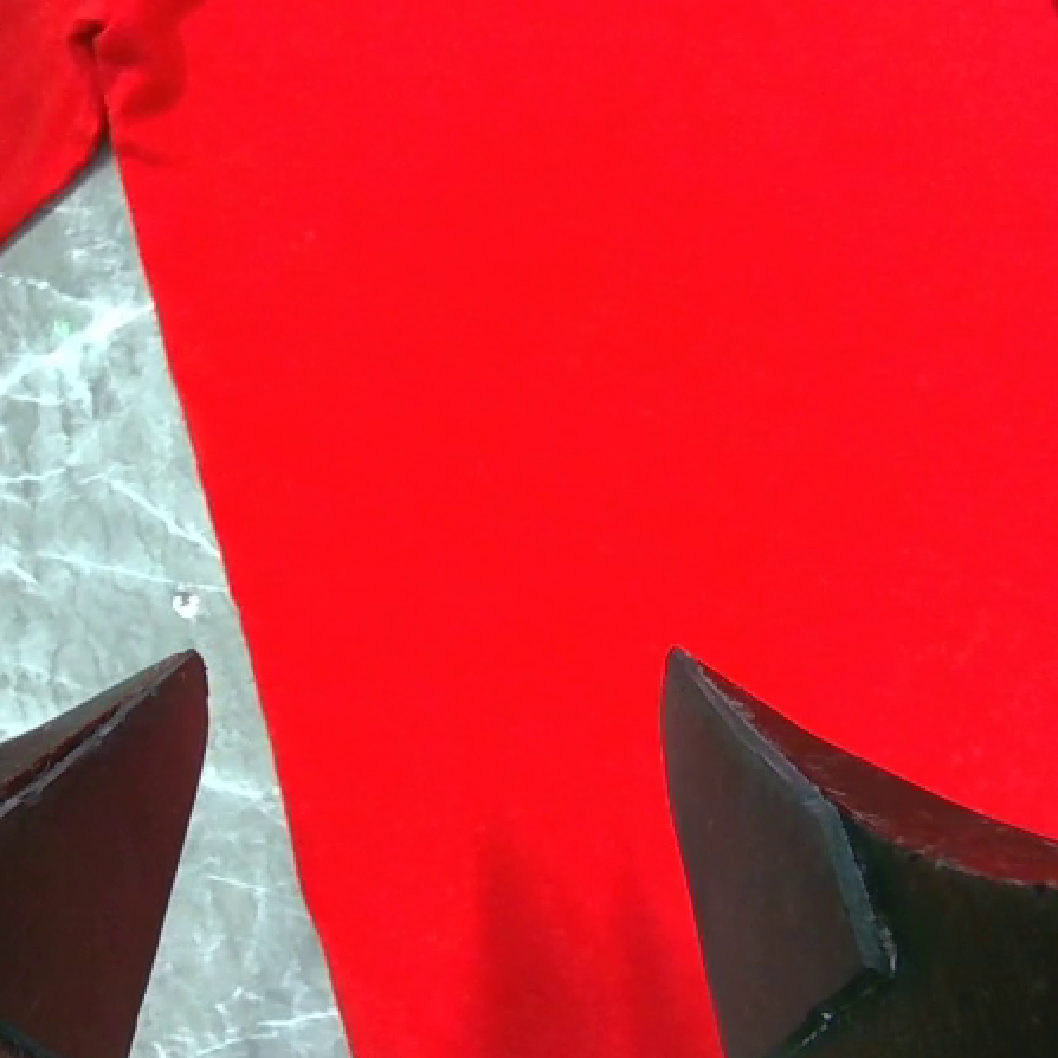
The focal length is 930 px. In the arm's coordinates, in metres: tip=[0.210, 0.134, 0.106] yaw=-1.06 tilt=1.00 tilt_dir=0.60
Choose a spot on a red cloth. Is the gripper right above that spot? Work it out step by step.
Red cloth: pixel (609, 332)
Where the gripper would land: (497, 677)
Offset right in the picture ≈ 0.030 m
Offset up in the picture ≈ 0.091 m
Picture right, in the arm's axes = (cos(yaw), sin(yaw)) = (cos(-1.06), sin(-1.06)) = (0.489, -0.872)
Picture up, in the arm's axes = (-sin(yaw), cos(yaw)) = (0.872, 0.489)
Move = offset right × picture right + offset up × picture up = 0.030 × (0.489, -0.872) + 0.091 × (0.872, 0.489) = (0.094, 0.018) m
New position = tip + move = (0.210, 0.134) + (0.094, 0.018) = (0.304, 0.152) m
Length of the move = √(0.094² + 0.018²) = 0.096 m
Lined up (within 0.02 m)? 0.096 ≥ 0.02, so no
